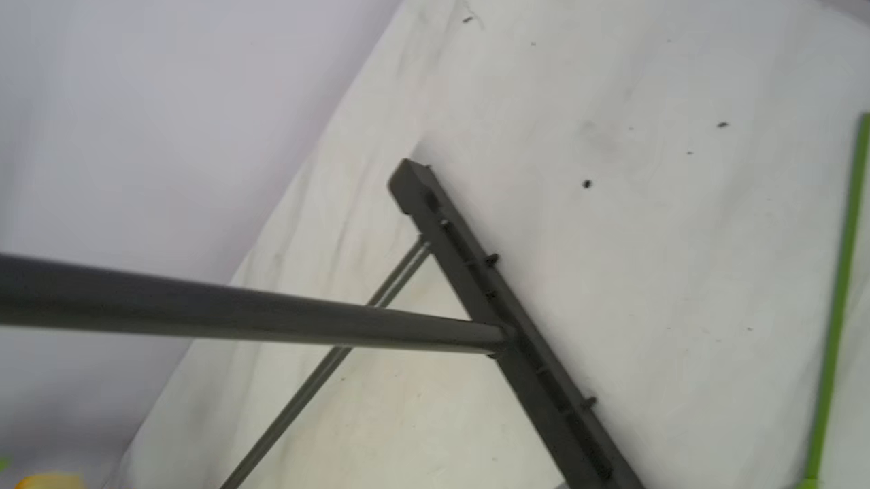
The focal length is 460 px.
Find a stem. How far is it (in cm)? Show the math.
Position in the image: (867, 116)
Opposite edges: (811, 479), (867, 112)
Size in the image = √((867 − 811)² + (479 − 112)²) = 371 px
Actual size ≈ 14.6 cm
Depth = focal length × actual size ÷ size in the image = 460 × 14.6 ÷ 371 = 18.1 cm
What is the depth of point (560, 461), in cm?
22.9
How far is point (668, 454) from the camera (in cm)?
22.1
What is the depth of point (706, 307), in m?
0.222
